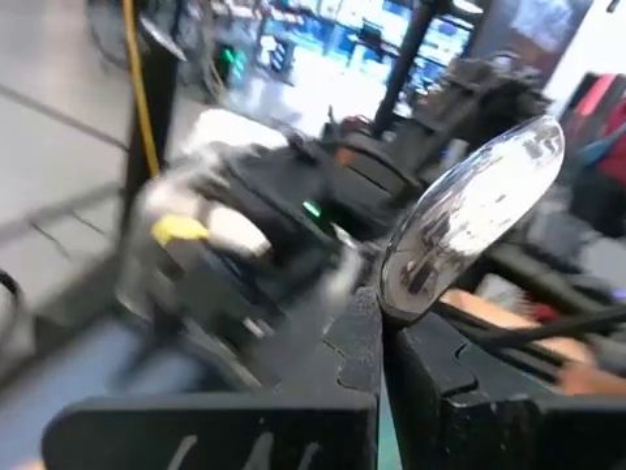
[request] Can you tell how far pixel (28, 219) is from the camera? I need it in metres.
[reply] 1.95 metres
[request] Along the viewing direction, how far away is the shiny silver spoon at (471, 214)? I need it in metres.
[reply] 0.09 metres
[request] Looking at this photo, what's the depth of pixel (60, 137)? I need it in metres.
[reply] 2.71 metres
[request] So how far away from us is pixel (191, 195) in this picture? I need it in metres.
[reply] 0.45 metres
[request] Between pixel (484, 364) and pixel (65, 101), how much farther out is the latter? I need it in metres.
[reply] 3.13 metres
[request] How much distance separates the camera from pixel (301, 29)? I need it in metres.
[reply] 4.28 metres
